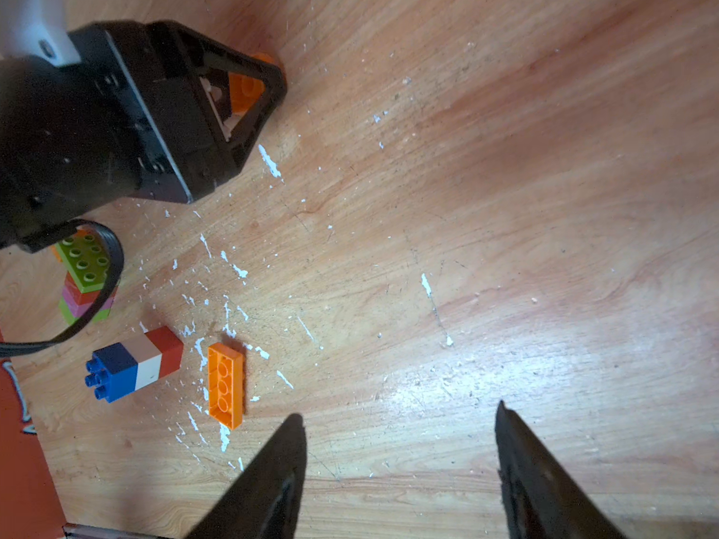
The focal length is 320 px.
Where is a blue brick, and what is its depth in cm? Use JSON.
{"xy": [112, 368], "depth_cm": 26.7}
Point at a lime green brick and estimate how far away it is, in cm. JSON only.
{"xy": [80, 249], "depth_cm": 34.0}
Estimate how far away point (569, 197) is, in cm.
15.0
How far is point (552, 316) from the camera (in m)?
0.161
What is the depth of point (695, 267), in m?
0.133
